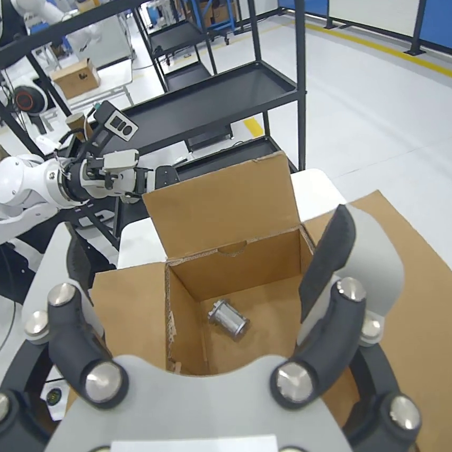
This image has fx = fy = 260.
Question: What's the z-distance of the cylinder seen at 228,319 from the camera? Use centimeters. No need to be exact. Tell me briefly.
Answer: Seen from the camera, the cylinder seen at 228,319 lies at a depth of 44cm.

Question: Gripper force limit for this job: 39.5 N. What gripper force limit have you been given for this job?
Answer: The gripper force limit is 39.5 N.

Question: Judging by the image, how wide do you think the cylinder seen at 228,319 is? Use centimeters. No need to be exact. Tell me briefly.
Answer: To grasp the cylinder seen at 228,319, the gripper must open about 5cm.

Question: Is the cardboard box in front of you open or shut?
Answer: The cardboard box is open, with its flaps folded outward.

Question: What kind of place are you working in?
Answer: You are in an industrial or lab-like workspace with a pale floor, dark shelving and another robot arm nearby.

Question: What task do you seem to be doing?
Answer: Picking a metal part from a box

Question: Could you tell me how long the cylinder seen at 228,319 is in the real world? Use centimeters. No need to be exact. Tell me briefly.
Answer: Lengthwise, the cylinder seen at 228,319 comes in at around 7cm.

